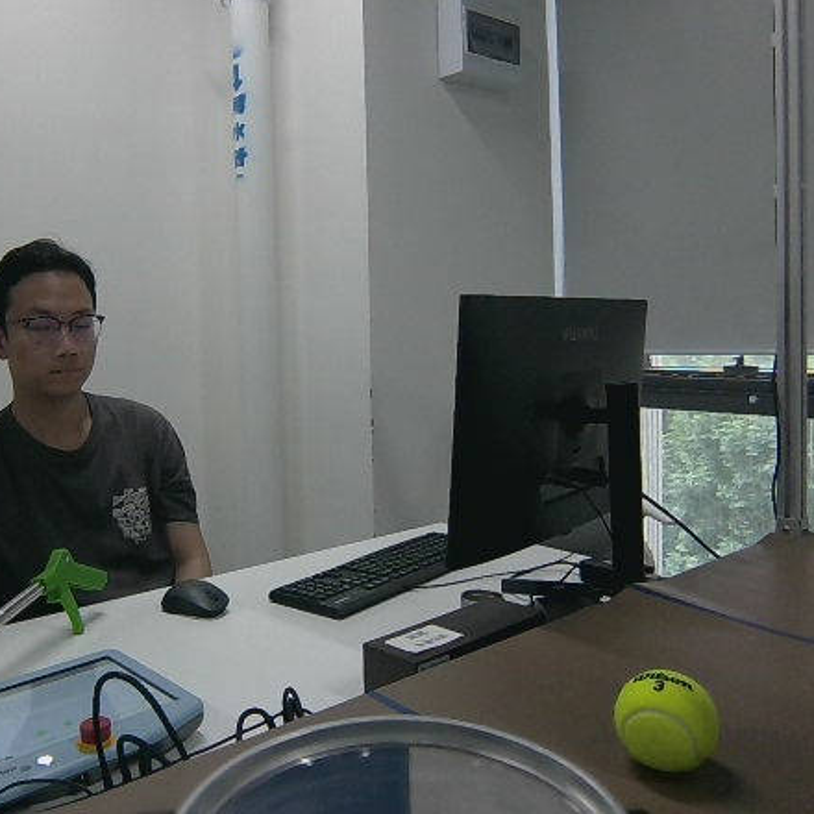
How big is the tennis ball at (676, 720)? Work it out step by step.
Physical span ≈ 6.8 cm
Opposite edges: (615, 720), (718, 720)
Span in pixels = 718 - 615 = 103 px
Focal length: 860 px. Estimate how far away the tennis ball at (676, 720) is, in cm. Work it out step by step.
Depth = focal length · physical span / span in pixels = 860 · 6.8 / 103 = 56.8 cm
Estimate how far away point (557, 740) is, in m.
0.649
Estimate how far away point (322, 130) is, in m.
2.466
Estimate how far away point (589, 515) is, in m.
1.222
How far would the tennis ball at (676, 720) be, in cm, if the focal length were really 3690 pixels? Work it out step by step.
Depth = focal length · physical span / span in pixels = 3690 · 6.8 / 103 = 243.6 cm
